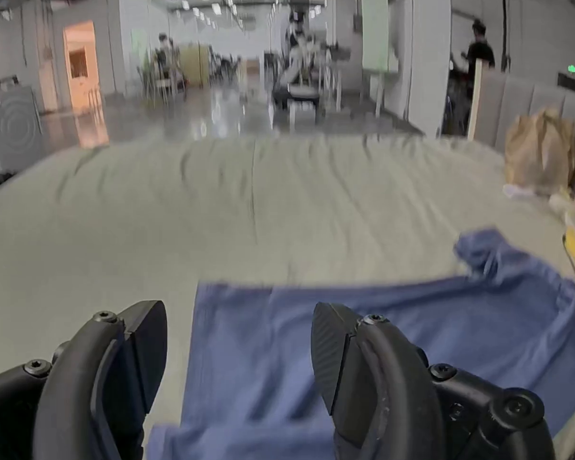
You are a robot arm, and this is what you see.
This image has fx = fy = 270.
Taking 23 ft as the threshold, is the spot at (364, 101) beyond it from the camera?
No.
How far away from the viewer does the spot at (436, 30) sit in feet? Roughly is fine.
Roughly 7 ft.
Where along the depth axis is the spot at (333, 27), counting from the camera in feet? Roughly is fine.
Roughly 15 ft.
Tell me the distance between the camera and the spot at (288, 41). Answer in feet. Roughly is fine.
Roughly 11 ft.
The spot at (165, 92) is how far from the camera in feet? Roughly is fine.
Roughly 15 ft.
